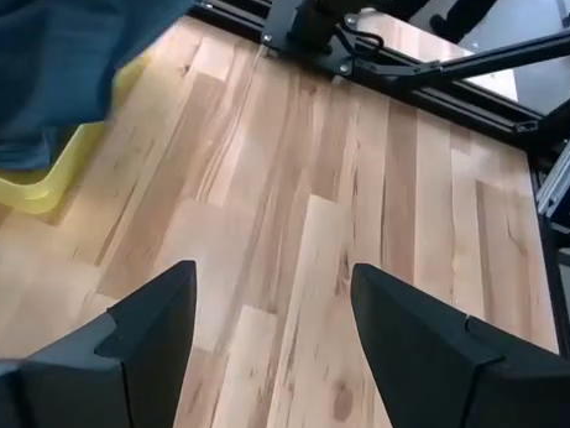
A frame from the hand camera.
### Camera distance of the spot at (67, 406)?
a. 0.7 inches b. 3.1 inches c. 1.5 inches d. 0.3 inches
c. 1.5 inches

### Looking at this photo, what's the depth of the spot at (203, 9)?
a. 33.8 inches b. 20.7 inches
b. 20.7 inches

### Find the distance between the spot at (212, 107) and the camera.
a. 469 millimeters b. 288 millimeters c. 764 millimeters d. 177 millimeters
a. 469 millimeters

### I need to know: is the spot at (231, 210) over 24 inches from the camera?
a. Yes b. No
b. No

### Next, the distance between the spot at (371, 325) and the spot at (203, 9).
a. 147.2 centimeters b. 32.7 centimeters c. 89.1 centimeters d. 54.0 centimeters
d. 54.0 centimeters

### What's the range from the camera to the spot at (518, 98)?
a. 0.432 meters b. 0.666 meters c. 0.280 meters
b. 0.666 meters

